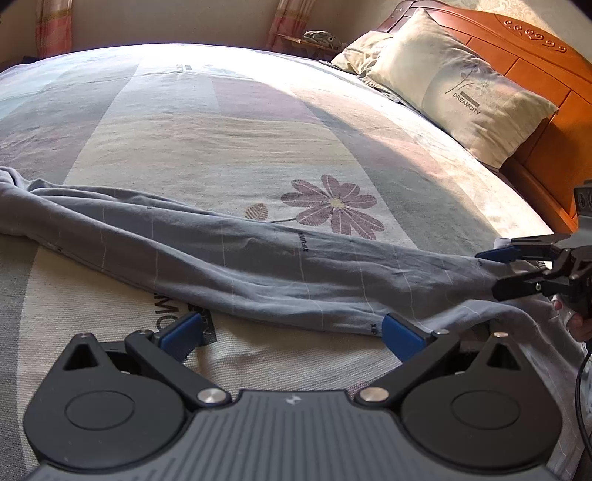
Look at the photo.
> whats closer to the camera the bed sheet at (222, 122) or the long grey garment at (259, 266)
a. the long grey garment b. the bed sheet
a
> whats closer to the camera the bedside shelf at (307, 39) or pixel (431, 291)
a. pixel (431, 291) b. the bedside shelf at (307, 39)
a
> whats closer to the camera pixel (296, 362) or pixel (191, 198)
a. pixel (296, 362) b. pixel (191, 198)
a
> whats closer to the camera pixel (195, 247) or pixel (191, 77)
a. pixel (195, 247) b. pixel (191, 77)
a
> whats closer to the camera pixel (152, 32) or pixel (357, 205)
a. pixel (152, 32) b. pixel (357, 205)
b
> Distance, the bedside shelf at (307, 39) to the bed sheet at (222, 122)?
a. 60.6 in b. 20.3 in c. 42.1 in d. 29.3 in
a
